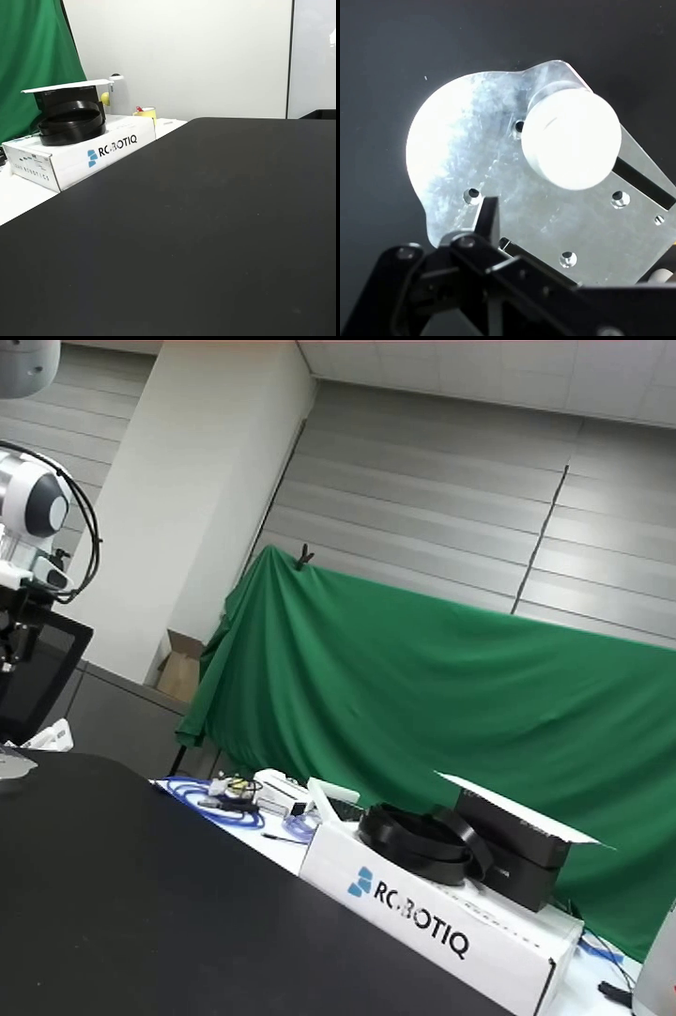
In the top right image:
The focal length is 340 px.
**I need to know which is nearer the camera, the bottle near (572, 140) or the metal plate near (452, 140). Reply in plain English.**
It's the bottle.

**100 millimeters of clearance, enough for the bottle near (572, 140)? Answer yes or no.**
yes

